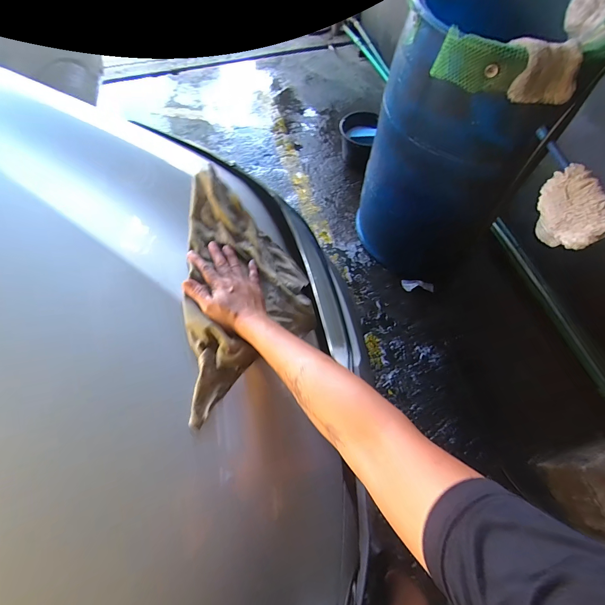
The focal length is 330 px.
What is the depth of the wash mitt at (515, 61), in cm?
75.6
